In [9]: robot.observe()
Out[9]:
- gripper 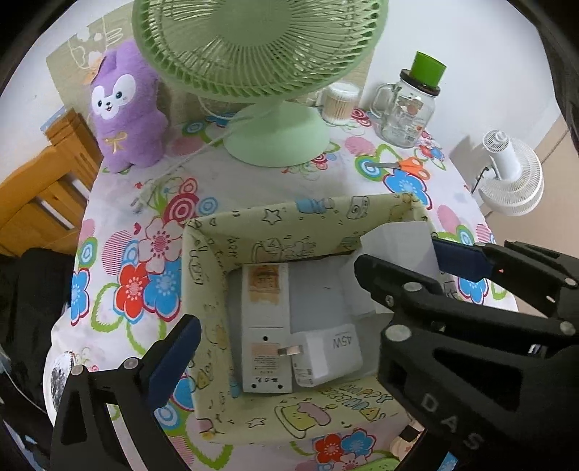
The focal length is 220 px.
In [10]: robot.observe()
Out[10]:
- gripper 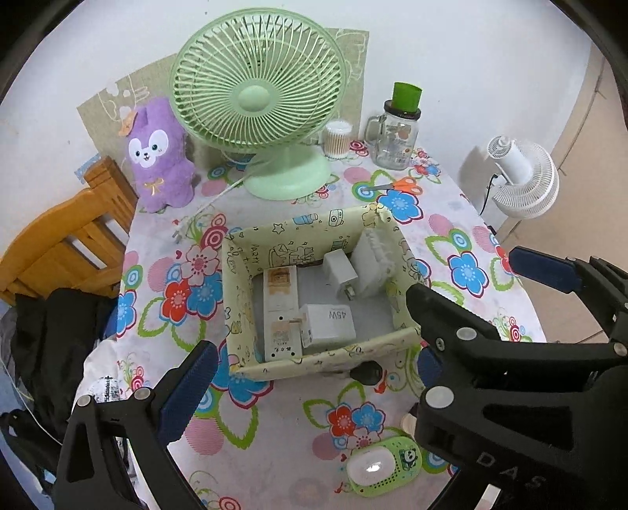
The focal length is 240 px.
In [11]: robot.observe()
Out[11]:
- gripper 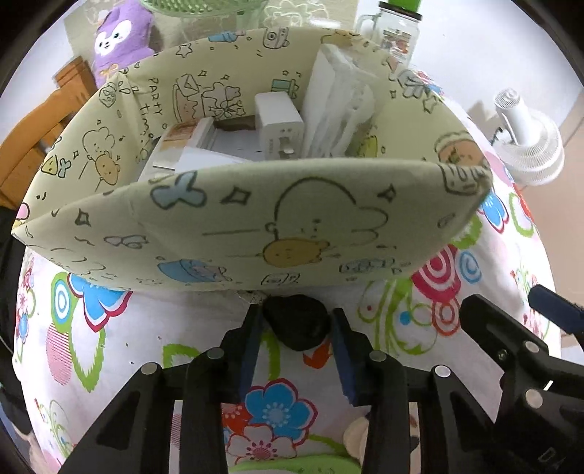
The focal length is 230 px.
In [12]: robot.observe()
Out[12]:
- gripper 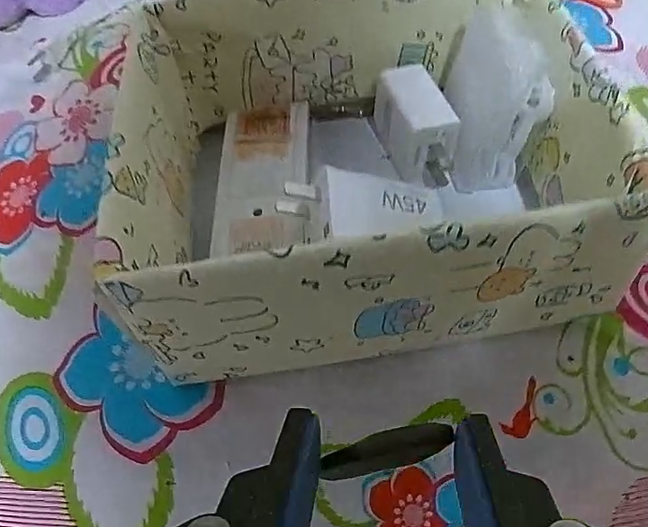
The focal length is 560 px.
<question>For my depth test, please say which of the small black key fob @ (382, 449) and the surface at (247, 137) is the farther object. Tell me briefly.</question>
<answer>Farther: the surface at (247, 137)</answer>
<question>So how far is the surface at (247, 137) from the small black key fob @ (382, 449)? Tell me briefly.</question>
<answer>Somewhere around 195 millimetres.</answer>
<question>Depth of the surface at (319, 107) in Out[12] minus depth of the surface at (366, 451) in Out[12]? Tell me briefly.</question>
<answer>The gap is 178 millimetres.</answer>
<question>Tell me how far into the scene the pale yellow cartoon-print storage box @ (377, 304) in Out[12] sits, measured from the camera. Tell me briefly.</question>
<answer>That's 187 millimetres.</answer>
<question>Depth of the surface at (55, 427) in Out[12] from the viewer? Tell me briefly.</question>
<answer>About 236 millimetres.</answer>
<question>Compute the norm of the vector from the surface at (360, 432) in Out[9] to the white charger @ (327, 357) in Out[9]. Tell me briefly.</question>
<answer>The distance is about 118 millimetres.</answer>
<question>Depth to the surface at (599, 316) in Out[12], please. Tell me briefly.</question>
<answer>Roughly 247 millimetres.</answer>
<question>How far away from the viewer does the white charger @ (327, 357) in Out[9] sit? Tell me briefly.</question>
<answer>I'd say 162 millimetres.</answer>
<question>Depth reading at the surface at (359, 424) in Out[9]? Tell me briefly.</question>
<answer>I'd estimate 99 millimetres.</answer>
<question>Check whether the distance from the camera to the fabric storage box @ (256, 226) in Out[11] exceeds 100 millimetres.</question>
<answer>no</answer>
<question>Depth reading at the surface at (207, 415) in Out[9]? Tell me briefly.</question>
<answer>Looks like 100 millimetres.</answer>
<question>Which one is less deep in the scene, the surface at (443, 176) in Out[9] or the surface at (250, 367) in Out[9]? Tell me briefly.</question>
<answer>The surface at (250, 367) in Out[9], it seems.</answer>
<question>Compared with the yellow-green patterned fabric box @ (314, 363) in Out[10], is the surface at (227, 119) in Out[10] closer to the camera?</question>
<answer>no</answer>
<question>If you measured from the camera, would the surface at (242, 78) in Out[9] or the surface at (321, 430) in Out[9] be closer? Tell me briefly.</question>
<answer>The surface at (321, 430) in Out[9], by the look of it.</answer>
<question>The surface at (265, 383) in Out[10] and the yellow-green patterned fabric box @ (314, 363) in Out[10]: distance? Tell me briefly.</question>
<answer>Straight line: 114 millimetres.</answer>
